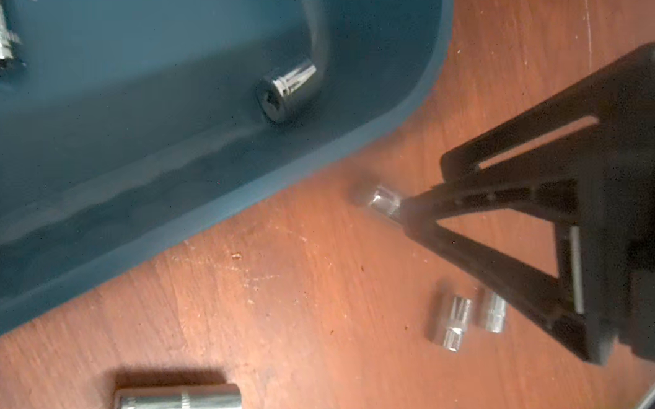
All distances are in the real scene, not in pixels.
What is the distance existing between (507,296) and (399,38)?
0.320ft

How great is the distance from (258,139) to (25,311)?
10.7 cm

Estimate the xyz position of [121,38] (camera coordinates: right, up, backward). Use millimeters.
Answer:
(-76, 57, -152)

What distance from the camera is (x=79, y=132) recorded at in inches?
5.60

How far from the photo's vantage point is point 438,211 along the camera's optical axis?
0.174 meters

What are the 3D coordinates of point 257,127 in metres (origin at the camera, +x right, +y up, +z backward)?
(-0.030, 0.030, -0.177)

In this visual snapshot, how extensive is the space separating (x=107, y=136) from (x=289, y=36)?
8.8 cm

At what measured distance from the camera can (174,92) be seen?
16.1 cm

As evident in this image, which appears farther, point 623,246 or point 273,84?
point 273,84

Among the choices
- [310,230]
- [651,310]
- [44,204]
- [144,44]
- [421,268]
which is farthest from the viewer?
[421,268]

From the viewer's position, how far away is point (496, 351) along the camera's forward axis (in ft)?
0.910

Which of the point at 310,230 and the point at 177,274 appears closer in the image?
the point at 177,274

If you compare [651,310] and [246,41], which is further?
[246,41]

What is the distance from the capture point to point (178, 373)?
0.164 metres

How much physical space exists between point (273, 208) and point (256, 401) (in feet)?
0.273

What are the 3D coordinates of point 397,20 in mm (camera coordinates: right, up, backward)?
(25, 64, -165)

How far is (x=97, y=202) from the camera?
0.469 feet

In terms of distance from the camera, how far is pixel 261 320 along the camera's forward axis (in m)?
0.186

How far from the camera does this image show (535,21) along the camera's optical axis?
0.295 metres

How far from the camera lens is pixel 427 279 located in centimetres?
24.2

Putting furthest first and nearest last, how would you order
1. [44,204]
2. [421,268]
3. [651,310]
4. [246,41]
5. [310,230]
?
[421,268] > [310,230] > [246,41] > [44,204] > [651,310]

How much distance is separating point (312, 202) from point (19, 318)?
0.134 meters

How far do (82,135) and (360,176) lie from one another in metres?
0.126
